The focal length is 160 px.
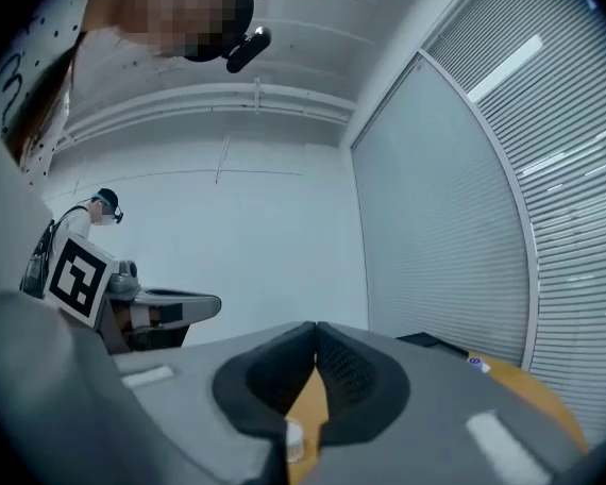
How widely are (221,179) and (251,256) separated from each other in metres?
0.850

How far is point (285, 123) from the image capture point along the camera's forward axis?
69.31 inches

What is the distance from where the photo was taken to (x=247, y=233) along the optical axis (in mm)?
1394

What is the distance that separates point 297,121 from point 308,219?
4.584 ft

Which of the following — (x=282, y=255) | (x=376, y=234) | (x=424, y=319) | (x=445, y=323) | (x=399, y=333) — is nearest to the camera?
(x=445, y=323)

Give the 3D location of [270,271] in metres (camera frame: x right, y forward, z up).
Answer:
(-0.276, 1.342, -0.247)

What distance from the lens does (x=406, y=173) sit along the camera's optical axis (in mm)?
818

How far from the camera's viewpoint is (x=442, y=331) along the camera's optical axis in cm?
54.9

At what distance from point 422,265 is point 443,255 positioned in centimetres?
14.3

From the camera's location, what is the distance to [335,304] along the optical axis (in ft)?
4.349

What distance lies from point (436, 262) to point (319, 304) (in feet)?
3.149

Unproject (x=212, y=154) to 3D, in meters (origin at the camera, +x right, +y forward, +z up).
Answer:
(-1.009, 1.521, 0.950)

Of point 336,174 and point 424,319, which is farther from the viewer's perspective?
point 336,174

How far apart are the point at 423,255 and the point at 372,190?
2.235 ft

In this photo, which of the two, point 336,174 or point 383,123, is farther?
point 336,174

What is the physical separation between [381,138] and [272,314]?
1.662 meters

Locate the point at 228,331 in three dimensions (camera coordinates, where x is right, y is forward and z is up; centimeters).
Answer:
(-63.7, 119.6, -73.9)

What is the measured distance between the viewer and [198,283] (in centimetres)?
124.6

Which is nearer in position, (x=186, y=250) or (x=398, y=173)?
(x=398, y=173)

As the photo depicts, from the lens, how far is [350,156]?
4.901 ft

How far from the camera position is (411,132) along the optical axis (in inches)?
28.57

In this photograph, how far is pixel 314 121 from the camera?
1.845 m

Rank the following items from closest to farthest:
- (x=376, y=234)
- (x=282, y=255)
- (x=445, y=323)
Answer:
(x=445, y=323), (x=376, y=234), (x=282, y=255)
